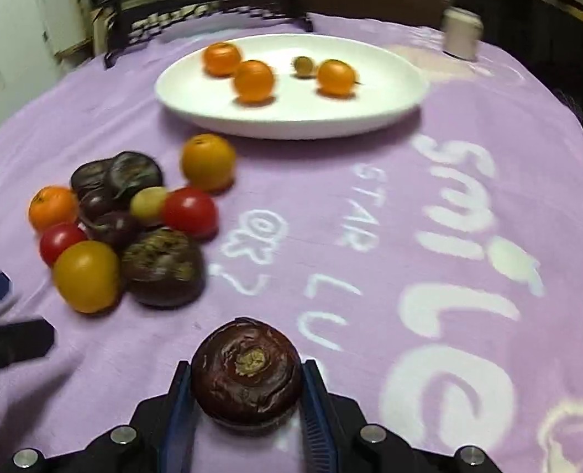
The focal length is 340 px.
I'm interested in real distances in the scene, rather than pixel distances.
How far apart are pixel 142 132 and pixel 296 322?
23.4 cm

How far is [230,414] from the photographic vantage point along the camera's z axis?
9.8 cm

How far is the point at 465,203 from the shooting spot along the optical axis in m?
0.206

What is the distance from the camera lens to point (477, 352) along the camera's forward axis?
13.6 cm

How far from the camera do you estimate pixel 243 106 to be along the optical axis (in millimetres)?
289

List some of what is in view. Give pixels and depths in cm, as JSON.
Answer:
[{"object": "dark purple fruit", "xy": [247, 372], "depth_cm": 10.5}]

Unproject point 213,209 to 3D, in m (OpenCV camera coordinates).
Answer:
(-0.042, -0.015, 0.181)

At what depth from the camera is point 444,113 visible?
0.299 m

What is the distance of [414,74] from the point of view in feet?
0.971

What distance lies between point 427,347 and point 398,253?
0.056m

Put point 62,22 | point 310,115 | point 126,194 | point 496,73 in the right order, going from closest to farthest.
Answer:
point 126,194
point 310,115
point 496,73
point 62,22

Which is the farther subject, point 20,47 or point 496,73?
point 20,47

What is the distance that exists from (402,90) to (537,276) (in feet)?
0.695

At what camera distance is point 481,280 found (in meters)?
0.164

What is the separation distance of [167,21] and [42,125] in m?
0.352

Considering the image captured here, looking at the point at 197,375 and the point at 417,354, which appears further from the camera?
the point at 417,354

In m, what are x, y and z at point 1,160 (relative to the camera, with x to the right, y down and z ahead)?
(-0.332, -0.107, 0.286)

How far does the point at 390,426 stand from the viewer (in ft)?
0.376
